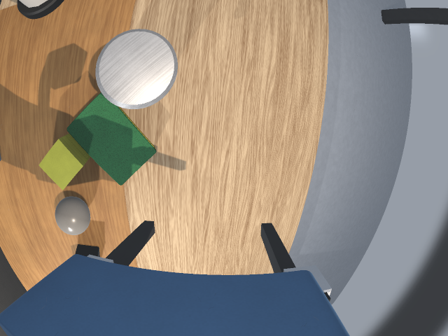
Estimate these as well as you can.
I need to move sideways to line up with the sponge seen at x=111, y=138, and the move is 13 cm left.
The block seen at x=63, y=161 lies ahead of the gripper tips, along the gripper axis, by 2 cm.
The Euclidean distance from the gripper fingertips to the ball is 19 cm.
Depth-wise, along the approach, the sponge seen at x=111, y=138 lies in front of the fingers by 6 cm.
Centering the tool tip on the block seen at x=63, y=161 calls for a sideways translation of 18 cm left.
